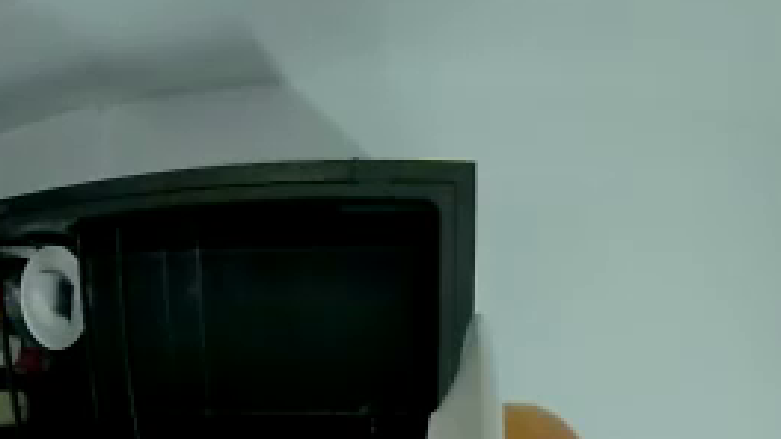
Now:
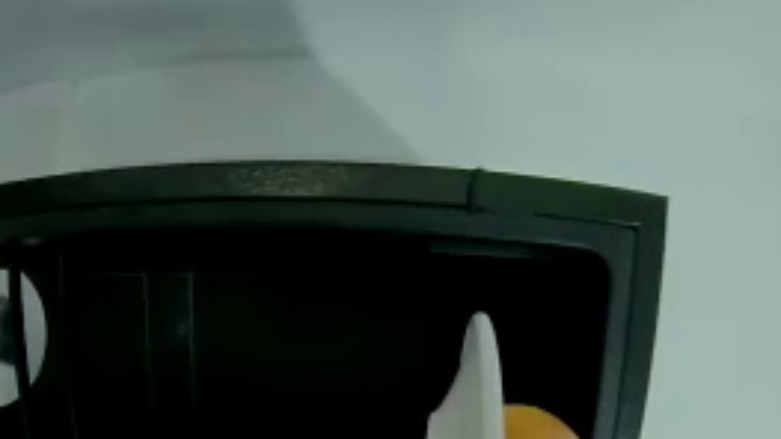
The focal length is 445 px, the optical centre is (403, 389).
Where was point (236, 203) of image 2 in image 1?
[222, 187]
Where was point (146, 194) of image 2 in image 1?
[171, 185]
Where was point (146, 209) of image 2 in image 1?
[171, 193]
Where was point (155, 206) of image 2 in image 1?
[176, 191]
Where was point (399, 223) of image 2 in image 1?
[314, 191]
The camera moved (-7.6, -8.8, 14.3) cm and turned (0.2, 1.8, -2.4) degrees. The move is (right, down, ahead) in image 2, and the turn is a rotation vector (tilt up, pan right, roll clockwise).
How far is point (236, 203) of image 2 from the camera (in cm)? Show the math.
In image 1: (222, 187)
Lens distortion: too large to triangulate
Estimated depth ≈ 20.6 cm
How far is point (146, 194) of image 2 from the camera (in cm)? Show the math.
In image 1: (171, 185)
Lens distortion: too large to triangulate
Estimated depth ≈ 20.2 cm
